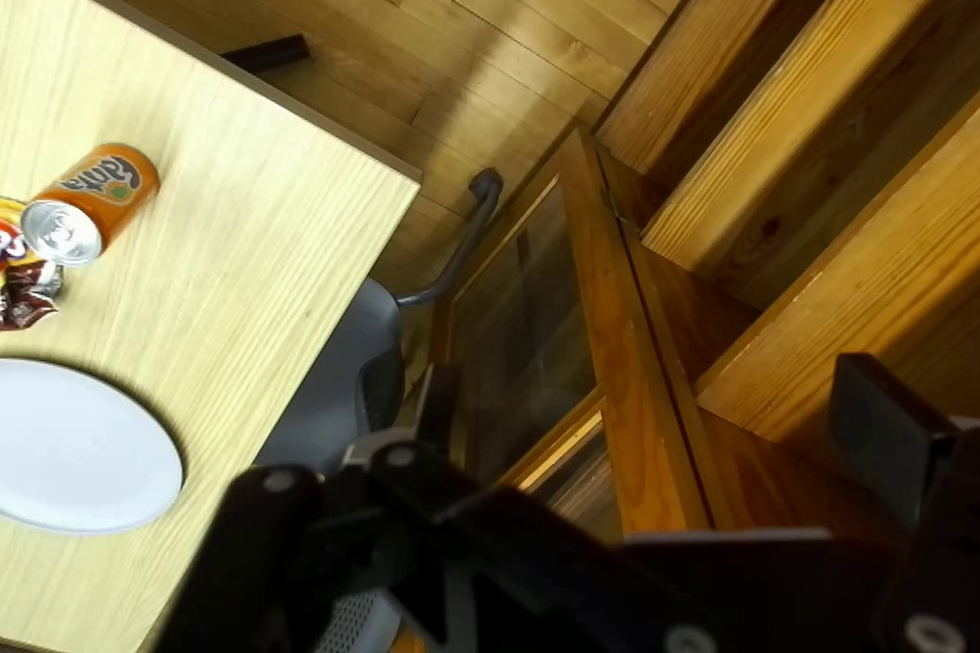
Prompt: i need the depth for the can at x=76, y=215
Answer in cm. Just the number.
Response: 49.5

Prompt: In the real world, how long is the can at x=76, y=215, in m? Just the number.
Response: 0.112

